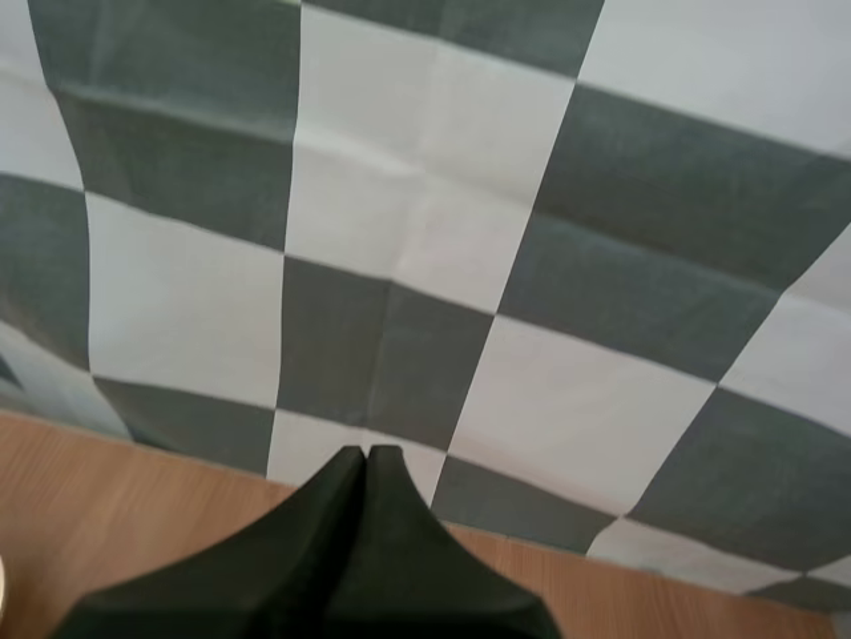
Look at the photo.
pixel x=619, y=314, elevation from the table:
26 centimeters.
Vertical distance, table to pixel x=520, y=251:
28 centimeters.
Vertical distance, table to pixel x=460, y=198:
30 centimeters.
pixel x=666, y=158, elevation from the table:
36 centimeters.
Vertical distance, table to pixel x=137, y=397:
5 centimeters.
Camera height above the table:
46 centimeters.
